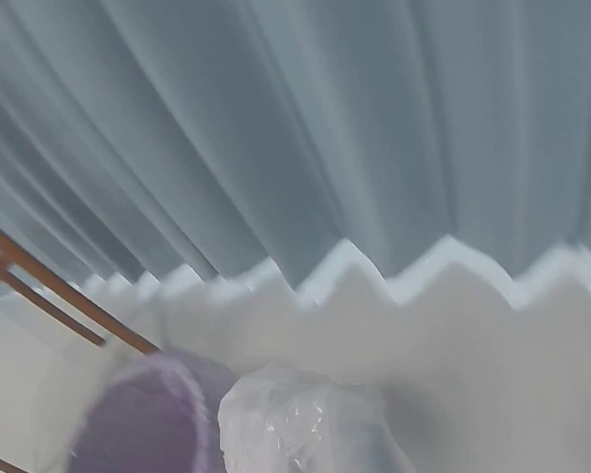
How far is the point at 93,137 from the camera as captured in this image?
569 mm

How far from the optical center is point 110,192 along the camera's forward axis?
742 mm

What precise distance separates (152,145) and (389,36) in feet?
1.305

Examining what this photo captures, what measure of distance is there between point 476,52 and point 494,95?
0.154 feet

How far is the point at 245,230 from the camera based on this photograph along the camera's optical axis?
2.318ft

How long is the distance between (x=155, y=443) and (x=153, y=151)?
0.451 meters

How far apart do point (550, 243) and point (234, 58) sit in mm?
518

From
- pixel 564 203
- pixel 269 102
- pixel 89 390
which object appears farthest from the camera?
pixel 89 390

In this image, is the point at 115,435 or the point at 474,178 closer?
the point at 115,435

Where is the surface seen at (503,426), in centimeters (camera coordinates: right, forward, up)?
(25.8, 31.8, -22.7)

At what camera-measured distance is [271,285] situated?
0.719 m

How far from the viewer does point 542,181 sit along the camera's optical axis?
34.1cm

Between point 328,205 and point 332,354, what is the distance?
10.52 inches

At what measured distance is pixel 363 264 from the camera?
25.32 inches

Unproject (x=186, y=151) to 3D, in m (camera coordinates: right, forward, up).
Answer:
(-0.188, 0.603, 0.149)

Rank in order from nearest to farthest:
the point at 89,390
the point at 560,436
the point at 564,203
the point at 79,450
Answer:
the point at 560,436, the point at 79,450, the point at 564,203, the point at 89,390

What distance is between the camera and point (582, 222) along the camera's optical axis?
0.388 m

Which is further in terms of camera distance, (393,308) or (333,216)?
(333,216)

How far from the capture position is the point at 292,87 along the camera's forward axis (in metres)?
0.457

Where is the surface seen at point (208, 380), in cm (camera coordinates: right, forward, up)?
(-9.0, 31.1, -13.4)

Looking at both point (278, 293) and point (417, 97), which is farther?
point (278, 293)

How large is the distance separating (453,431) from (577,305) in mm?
271

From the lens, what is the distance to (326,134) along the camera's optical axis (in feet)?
1.424
